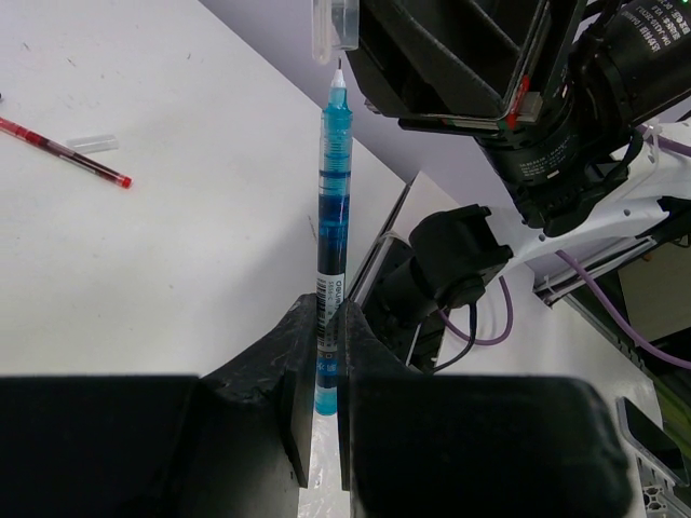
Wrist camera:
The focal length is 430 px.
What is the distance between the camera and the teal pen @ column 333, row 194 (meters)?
0.130

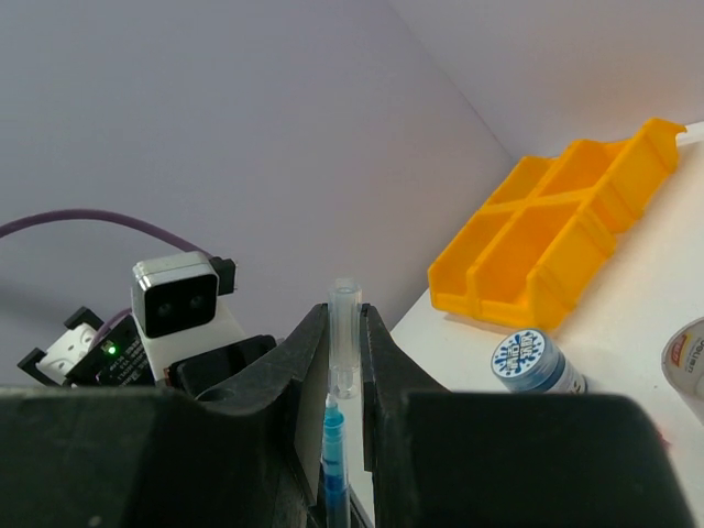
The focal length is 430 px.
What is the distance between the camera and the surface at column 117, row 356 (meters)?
0.281

